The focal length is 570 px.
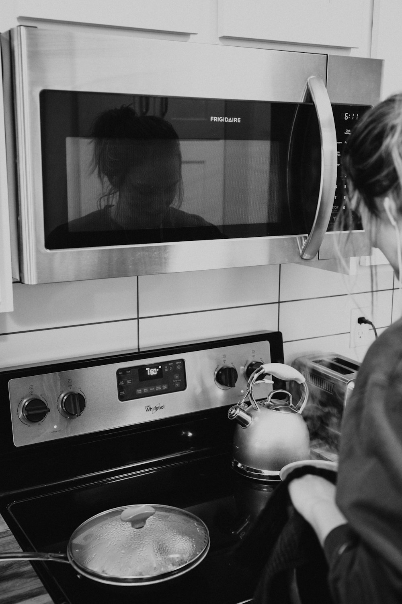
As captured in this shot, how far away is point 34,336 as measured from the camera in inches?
48.7

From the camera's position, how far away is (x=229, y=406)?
141 centimetres

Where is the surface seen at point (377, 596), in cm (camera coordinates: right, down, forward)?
(16, 27, 53)

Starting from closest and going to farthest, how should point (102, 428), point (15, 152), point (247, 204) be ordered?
point (15, 152) → point (247, 204) → point (102, 428)

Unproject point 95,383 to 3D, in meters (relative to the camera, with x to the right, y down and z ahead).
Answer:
(-0.23, 0.18, 1.25)

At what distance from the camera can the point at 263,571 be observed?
2.54 ft

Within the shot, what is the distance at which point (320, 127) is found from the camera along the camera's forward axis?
0.98m

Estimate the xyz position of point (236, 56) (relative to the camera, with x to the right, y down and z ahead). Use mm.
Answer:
(59, -401, 941)

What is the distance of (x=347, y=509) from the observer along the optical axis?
0.55 metres

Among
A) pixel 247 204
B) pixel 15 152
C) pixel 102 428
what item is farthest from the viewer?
pixel 102 428

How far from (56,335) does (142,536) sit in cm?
49

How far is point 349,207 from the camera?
1.08m

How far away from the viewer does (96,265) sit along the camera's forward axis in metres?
0.91

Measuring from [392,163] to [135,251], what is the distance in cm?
43

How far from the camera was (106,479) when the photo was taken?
4.21 feet

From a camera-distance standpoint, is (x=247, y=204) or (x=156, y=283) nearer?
(x=247, y=204)

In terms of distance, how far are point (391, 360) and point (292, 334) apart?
39.7 inches

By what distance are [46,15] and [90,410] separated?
30.3 inches

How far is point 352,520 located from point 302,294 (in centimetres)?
105

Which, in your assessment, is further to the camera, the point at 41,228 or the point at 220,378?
the point at 220,378

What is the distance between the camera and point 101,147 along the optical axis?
34.9 inches

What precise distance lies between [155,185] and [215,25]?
0.36 metres

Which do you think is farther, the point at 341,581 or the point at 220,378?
the point at 220,378
